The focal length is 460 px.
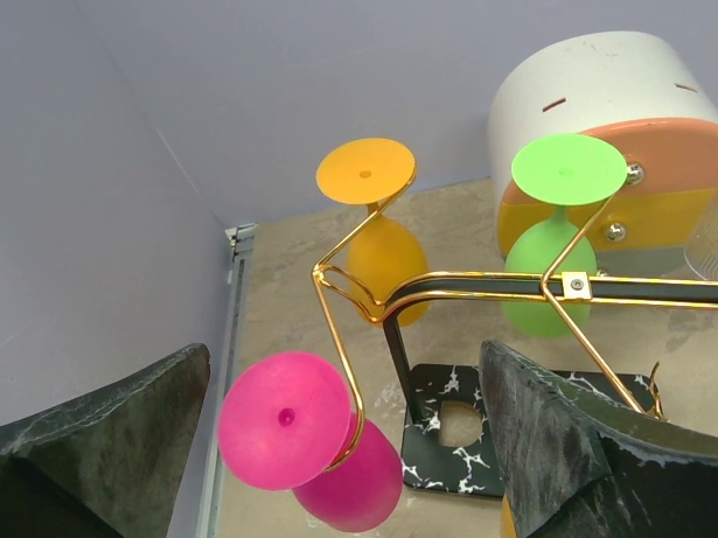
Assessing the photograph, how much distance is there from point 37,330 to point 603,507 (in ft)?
1.467

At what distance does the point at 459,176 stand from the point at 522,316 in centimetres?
38.8

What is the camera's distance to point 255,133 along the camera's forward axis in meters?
0.667

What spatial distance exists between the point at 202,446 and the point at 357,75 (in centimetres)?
52.3

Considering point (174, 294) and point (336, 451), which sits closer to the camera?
point (336, 451)

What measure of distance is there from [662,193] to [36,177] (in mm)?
585

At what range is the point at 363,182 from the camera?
13.26 inches

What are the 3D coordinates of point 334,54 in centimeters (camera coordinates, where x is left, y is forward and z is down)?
(3.2, 58.7, -27.7)

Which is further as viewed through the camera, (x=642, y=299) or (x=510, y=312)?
(x=510, y=312)

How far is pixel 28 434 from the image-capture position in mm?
76

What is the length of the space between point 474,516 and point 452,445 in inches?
2.80

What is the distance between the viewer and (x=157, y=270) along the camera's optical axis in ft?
1.913

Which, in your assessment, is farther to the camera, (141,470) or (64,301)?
(64,301)

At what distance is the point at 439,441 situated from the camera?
0.487 metres

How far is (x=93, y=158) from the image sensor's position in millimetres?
504

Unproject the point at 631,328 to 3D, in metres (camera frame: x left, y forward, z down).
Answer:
(-0.325, 0.531, 0.071)

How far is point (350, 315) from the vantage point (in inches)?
24.98

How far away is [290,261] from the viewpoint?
0.722 meters

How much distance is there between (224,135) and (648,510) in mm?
690

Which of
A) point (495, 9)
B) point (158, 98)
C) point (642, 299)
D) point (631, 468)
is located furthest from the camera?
point (158, 98)

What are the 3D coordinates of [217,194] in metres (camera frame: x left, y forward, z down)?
(0.232, 0.750, -0.122)

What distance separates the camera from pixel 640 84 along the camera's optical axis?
1.338 ft

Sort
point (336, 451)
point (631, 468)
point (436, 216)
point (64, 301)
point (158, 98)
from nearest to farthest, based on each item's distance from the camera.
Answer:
point (631, 468) < point (336, 451) < point (64, 301) < point (158, 98) < point (436, 216)
